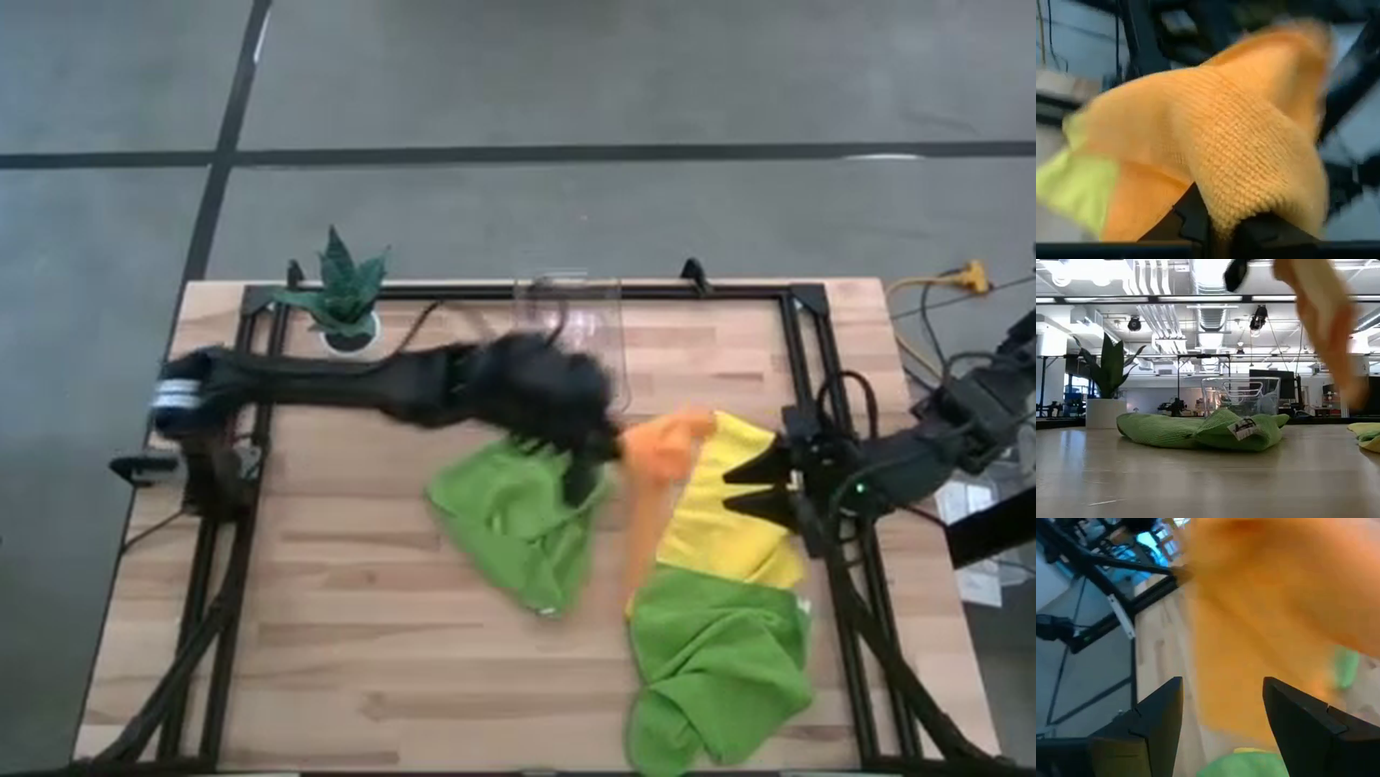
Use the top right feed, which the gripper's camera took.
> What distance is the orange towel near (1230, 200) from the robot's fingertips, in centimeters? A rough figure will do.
I'd put it at 3 cm.
